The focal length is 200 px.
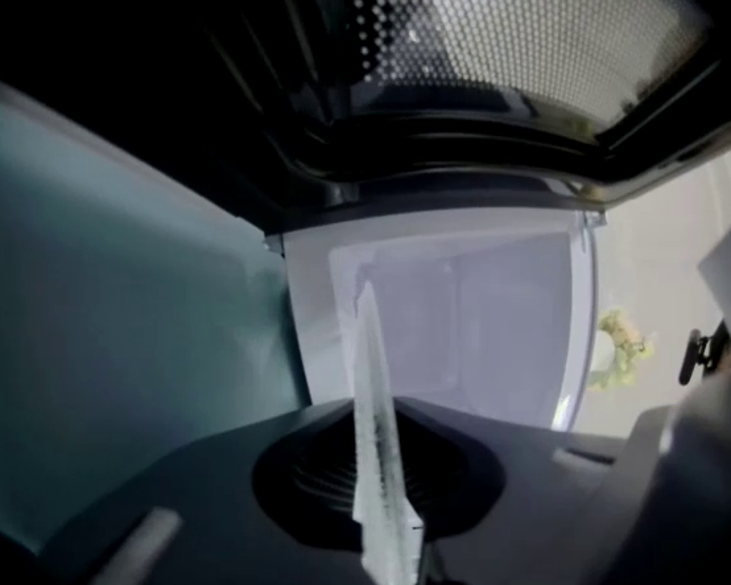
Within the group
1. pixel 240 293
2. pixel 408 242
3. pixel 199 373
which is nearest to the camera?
pixel 199 373

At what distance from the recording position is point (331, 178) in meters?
0.067

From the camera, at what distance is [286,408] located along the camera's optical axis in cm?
11.6

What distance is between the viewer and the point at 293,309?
0.123m

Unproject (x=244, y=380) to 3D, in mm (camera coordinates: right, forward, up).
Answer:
(-61, 86, -44)

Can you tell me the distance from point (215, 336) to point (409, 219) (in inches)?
4.48

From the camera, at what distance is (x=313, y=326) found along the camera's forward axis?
4.87 inches

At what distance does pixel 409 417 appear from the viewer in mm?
80

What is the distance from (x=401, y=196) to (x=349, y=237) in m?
0.040

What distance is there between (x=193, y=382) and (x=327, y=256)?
92 millimetres

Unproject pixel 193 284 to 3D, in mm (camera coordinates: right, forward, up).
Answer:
(-69, 65, 4)

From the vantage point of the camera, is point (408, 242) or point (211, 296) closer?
point (211, 296)

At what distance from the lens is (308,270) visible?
0.390ft

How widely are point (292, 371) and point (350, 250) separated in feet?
0.310

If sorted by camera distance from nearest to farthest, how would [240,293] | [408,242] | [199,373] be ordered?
1. [199,373]
2. [240,293]
3. [408,242]

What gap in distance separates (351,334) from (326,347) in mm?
19

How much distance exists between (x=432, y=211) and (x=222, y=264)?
0.112 m

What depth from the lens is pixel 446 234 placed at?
0.111 metres

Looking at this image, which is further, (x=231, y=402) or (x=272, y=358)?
(x=272, y=358)

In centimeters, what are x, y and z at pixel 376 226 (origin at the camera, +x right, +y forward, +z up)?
(0.6, 11.0, 3.8)

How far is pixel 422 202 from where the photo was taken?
9.2 cm

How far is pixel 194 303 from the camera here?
0.065 m

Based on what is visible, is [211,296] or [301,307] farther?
[301,307]
